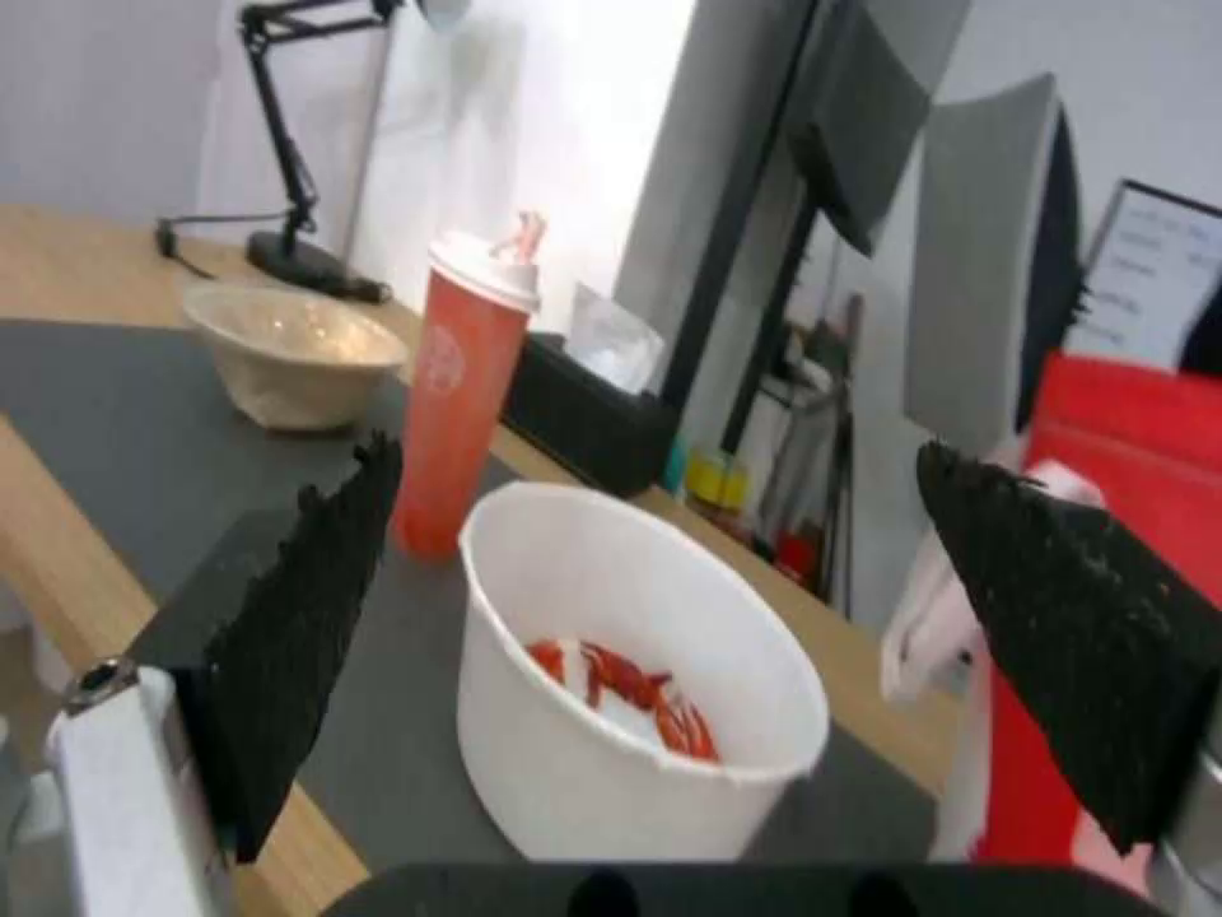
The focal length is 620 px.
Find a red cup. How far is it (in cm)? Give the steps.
Pixel: (481, 301)
Edges: (409, 391), (500, 404)
Size in pixels = √((500 - 409)² + (404 - 391)²) = 92 px
True size ≈ 6.9 cm
Depth = focal length · true size / size in pixels = 620 · 6.9 / 92 = 46.5 cm
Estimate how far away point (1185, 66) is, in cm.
214.3
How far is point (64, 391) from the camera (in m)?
0.475
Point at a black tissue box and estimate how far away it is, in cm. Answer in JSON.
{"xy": [612, 437], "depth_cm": 76.2}
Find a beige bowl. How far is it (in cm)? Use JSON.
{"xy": [303, 361], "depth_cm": 51.8}
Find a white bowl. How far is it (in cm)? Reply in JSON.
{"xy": [567, 562], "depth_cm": 47.1}
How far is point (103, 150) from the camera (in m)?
1.095
